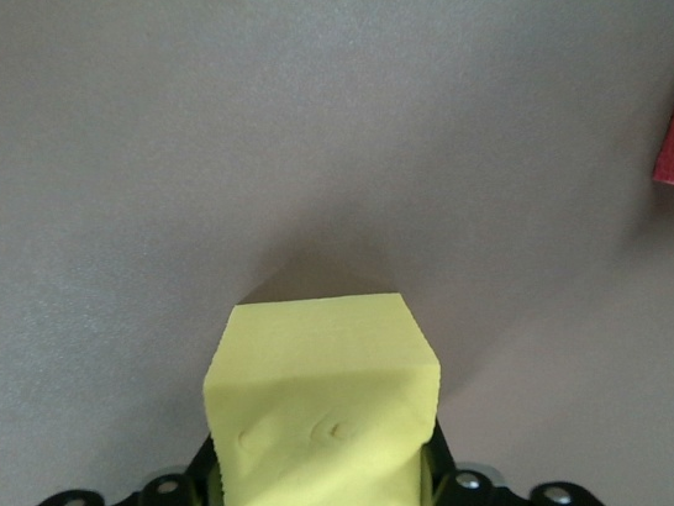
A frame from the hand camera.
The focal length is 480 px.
How far away does the small yellow foam cube @ 319,427 sit from the point where this was shot? Round it. It's roughly 13 cm from the lens.
Tell me how far into the scene the spot at pixel 531,74 sits, measured from the camera. Round it. 17 cm or so.
How far into the scene is the spot at pixel 153,416, counting from the camera? Round it. It's about 18 cm away.
Work out how far the spot at pixel 153,416 is from the small yellow foam cube @ 319,427. Round it. They're about 9 cm apart.
Which of these two is further from the camera: the spot at pixel 605,449, the spot at pixel 338,485? The spot at pixel 605,449 is further away.
